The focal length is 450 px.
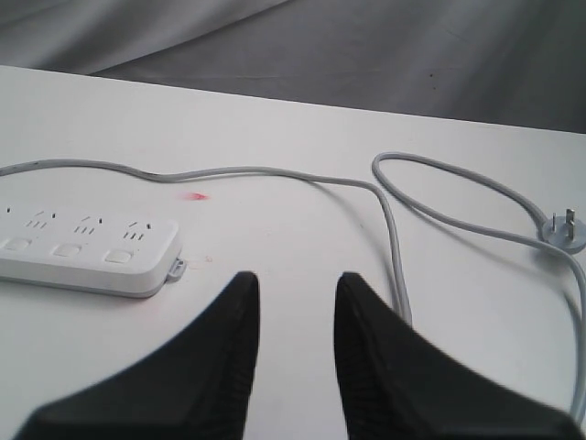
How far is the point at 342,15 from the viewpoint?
1.12 meters

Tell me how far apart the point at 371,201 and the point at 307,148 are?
13.1cm

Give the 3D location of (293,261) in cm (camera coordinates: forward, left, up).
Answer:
(39.8, -0.2, -5.4)

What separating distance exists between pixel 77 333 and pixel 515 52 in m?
1.17

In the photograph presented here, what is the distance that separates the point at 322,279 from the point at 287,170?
0.18 metres

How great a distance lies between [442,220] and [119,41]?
108.1 centimetres

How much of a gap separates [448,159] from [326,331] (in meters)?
0.32

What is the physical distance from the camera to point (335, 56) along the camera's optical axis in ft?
3.88

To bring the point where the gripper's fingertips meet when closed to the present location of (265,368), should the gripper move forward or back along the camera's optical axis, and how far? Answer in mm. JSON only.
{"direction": "forward", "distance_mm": 189}

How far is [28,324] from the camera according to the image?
33.0 centimetres

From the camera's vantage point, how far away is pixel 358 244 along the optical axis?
0.42 metres

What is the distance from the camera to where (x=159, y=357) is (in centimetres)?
7.4

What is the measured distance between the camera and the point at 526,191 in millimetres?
509

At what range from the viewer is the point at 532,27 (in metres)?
1.09

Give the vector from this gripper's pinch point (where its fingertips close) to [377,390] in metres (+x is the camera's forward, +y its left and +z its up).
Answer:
(-0.048, -0.012, 0.004)

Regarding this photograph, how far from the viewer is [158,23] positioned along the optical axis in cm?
118.5

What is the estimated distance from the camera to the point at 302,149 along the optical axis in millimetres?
568

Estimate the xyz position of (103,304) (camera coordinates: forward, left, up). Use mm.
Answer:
(349, 143, -80)

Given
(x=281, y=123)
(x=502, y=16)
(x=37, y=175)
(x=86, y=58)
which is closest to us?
(x=37, y=175)

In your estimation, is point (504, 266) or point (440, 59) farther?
point (440, 59)

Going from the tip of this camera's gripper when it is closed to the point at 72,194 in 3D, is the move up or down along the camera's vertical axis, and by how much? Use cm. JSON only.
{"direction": "up", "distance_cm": 3.9}

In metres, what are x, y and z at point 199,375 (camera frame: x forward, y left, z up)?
(0.068, 0.014, -0.026)

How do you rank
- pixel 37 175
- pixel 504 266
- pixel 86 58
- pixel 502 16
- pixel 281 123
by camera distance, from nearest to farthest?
pixel 504 266
pixel 37 175
pixel 281 123
pixel 502 16
pixel 86 58

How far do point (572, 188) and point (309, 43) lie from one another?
0.81 m

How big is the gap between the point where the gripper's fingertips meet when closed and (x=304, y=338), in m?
0.22

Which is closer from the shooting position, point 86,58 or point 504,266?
point 504,266

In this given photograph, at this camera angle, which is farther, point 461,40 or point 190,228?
point 461,40
